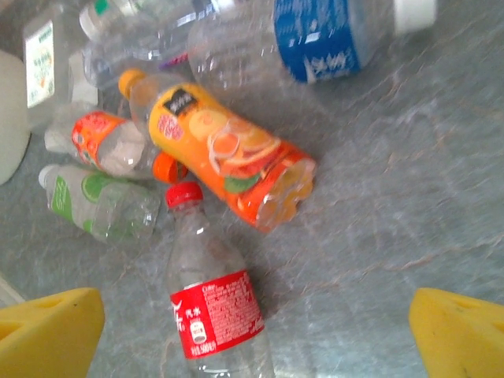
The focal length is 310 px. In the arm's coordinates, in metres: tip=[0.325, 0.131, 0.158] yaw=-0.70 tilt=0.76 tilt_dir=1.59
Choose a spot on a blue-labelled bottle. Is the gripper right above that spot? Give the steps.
Blue-labelled bottle: pixel (315, 35)
Spot straight below the gripper: (363, 252)
Error right in the picture ≈ -0.010 m
Error up in the picture ≈ 0.131 m
Picture right, in the arm's axes = (cos(yaw), sin(yaw)) = (cos(-0.70), sin(-0.70)) = (0.765, -0.644)
Picture up, in the arm's axes = (-sin(yaw), cos(yaw)) = (0.644, 0.765)
Move = error right × picture right + error up × picture up = -0.010 × (0.765, -0.644) + 0.131 × (0.644, 0.765) = (0.077, 0.107) m
New position = tip + move = (0.325, 0.131) + (0.077, 0.107) = (0.402, 0.238) m
Distance to move = √(0.077² + 0.107²) = 0.132 m
Lined up (within 0.02 m)? 0.132 ≥ 0.02, so no
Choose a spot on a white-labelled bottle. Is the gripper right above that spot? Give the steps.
White-labelled bottle: pixel (39, 51)
Spot straight below the gripper: (363, 252)
Error right in the picture ≈ -0.345 m
Error up in the picture ≈ 0.218 m
Picture right, in the arm's axes = (cos(yaw), sin(yaw)) = (cos(-0.70), sin(-0.70)) = (0.765, -0.644)
Picture up, in the arm's axes = (-sin(yaw), cos(yaw)) = (0.644, 0.765)
Move = error right × picture right + error up × picture up = -0.345 × (0.765, -0.644) + 0.218 × (0.644, 0.765) = (-0.124, 0.389) m
New position = tip + move = (0.325, 0.131) + (-0.124, 0.389) = (0.201, 0.520) m
Distance to move = √((-0.124)² + 0.389²) = 0.408 m
Lined up (within 0.02 m)? 0.408 ≥ 0.02, so no
